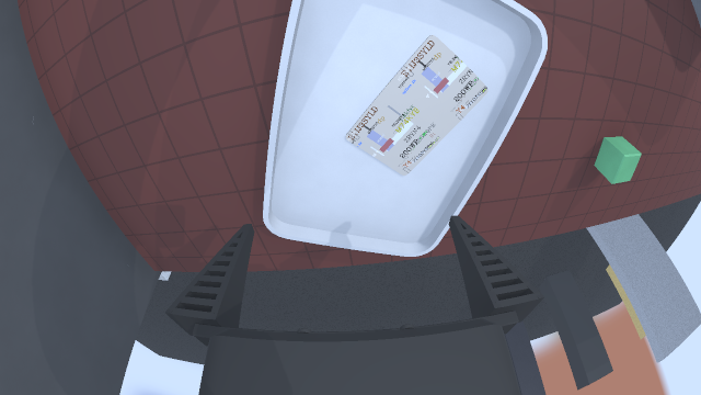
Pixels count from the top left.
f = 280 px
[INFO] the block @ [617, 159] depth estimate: 16.0 cm.
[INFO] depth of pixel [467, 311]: 230.9 cm.
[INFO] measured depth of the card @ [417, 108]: 16.3 cm.
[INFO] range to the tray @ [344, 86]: 15.5 cm.
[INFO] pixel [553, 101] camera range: 15.9 cm.
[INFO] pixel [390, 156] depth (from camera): 18.6 cm.
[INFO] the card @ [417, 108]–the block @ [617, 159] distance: 19.2 cm.
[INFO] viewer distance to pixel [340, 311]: 216.0 cm.
